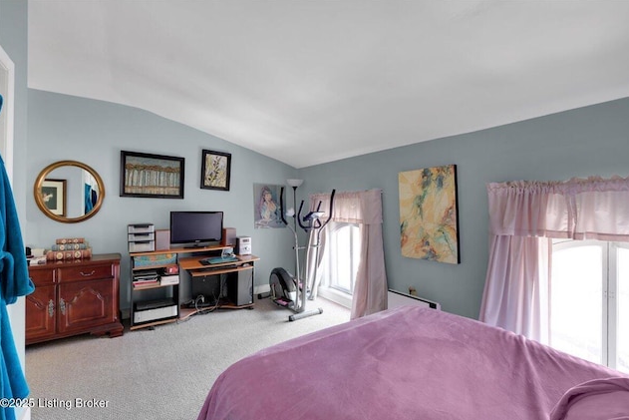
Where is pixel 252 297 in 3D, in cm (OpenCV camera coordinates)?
(-90, 127, 386)

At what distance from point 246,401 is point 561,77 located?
8.07ft

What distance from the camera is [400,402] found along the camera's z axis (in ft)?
3.44

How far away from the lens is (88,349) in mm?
2662

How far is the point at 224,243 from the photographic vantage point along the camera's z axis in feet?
13.0

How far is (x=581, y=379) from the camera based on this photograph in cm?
118

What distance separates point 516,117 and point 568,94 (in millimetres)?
370

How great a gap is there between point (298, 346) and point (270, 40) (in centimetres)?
192

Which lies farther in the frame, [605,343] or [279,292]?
[279,292]

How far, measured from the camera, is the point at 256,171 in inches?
176

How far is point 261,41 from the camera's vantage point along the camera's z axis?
1809 mm

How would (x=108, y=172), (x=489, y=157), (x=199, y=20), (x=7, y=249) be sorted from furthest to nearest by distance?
(x=108, y=172) → (x=489, y=157) → (x=199, y=20) → (x=7, y=249)

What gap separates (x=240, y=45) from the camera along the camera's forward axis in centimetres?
188

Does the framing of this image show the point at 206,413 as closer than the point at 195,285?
Yes

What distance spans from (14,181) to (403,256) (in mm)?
3258

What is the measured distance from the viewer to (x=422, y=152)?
2873 mm

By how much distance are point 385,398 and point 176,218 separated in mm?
3367

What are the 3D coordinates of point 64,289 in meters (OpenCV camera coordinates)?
(-2.54, 0.81, 2.72)

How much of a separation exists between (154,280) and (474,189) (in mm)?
3683

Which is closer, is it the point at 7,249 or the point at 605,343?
the point at 7,249

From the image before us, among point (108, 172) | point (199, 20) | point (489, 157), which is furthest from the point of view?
point (108, 172)

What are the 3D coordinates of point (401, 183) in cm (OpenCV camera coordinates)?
(100, -31, 305)

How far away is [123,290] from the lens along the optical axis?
3431 mm
